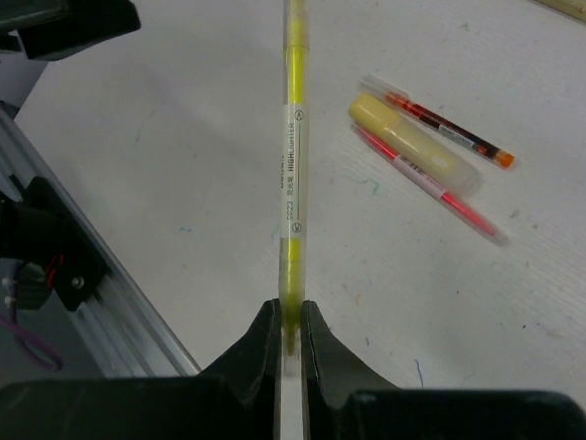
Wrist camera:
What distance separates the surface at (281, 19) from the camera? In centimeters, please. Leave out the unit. 40.9
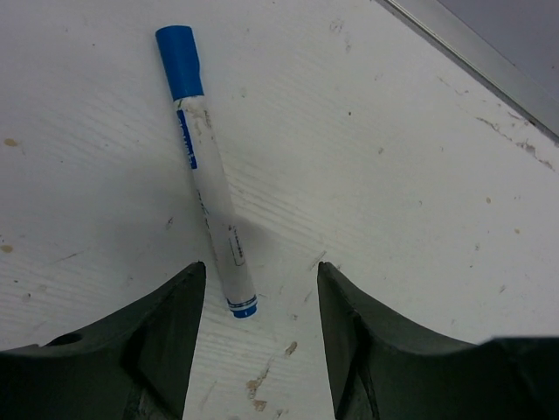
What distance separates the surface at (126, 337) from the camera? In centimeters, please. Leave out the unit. 7.3
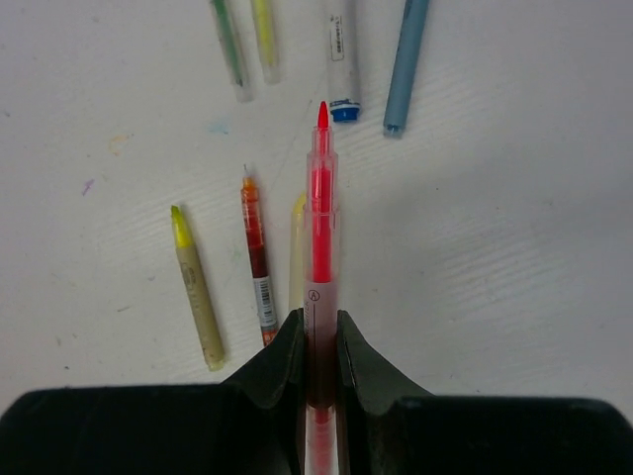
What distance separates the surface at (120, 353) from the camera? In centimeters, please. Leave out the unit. 26.9
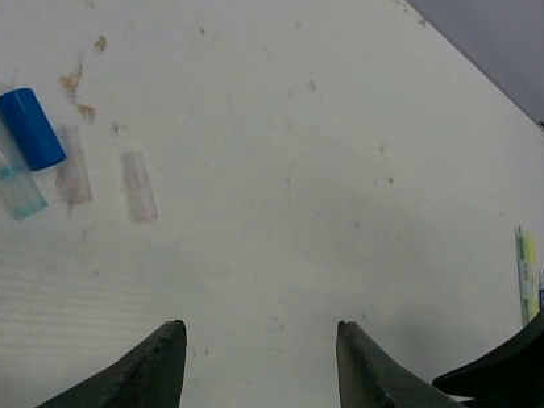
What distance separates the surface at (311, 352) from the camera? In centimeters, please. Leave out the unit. 31.1
